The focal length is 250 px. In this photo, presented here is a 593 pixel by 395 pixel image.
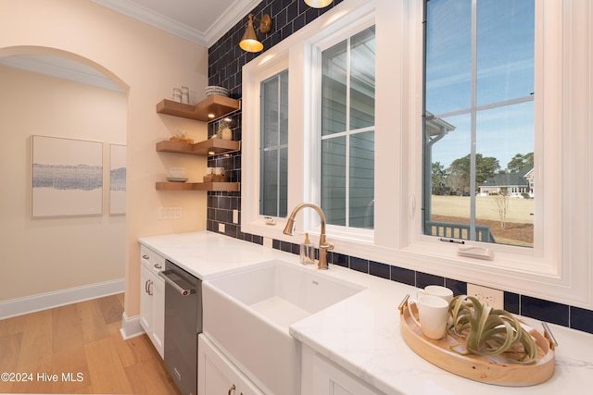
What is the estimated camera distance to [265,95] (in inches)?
85.9

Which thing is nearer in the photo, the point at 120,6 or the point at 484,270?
the point at 484,270

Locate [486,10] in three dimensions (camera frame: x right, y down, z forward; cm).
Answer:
(79, -77, 105)

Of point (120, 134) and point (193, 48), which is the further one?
point (120, 134)

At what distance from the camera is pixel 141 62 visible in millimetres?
2328

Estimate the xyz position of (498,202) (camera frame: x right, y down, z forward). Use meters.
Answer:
(0.81, 0.02, 1.03)

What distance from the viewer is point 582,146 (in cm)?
79

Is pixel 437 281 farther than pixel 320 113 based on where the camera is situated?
No

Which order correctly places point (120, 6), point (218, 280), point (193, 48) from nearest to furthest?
point (218, 280)
point (120, 6)
point (193, 48)

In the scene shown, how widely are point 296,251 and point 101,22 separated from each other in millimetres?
2469

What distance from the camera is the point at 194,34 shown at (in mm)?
2598

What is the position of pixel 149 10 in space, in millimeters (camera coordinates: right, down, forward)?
(-1319, -1681, 2289)

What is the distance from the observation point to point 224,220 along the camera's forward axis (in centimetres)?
246

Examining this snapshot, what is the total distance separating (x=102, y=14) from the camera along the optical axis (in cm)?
212

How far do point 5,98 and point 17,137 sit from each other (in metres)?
0.39

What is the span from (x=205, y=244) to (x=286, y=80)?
146 cm

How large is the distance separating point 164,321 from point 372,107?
189 centimetres

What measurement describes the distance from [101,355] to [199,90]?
254 centimetres

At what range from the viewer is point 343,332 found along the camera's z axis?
782 mm

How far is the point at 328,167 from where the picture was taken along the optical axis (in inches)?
67.4

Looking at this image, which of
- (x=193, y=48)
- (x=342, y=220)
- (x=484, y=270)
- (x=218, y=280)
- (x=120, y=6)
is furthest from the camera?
(x=193, y=48)

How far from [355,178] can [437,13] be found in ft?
2.87

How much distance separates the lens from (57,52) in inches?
77.3
